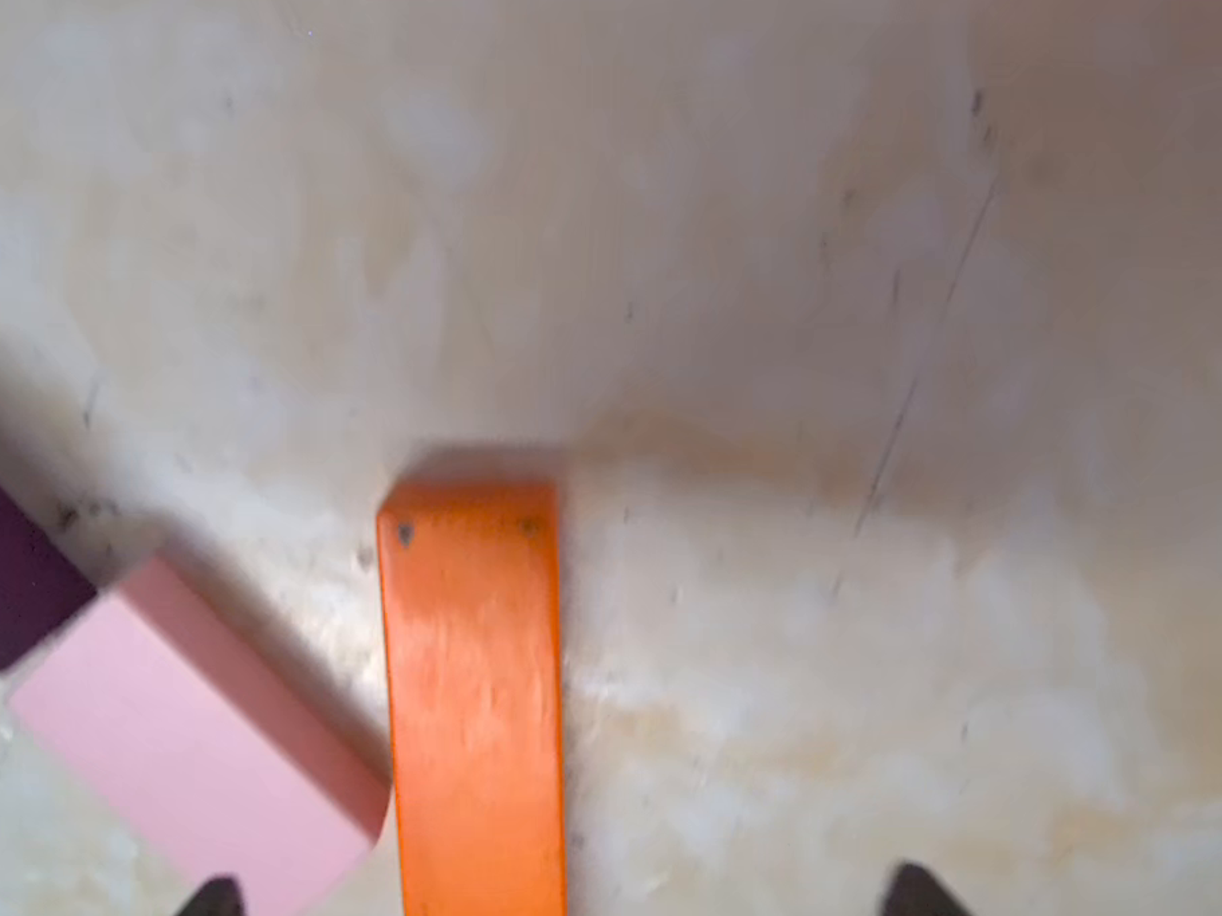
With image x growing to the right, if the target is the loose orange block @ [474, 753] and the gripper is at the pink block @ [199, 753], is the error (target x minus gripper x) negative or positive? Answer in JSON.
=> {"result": "positive"}
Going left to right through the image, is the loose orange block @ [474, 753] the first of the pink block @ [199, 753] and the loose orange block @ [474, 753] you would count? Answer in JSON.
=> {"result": "no"}
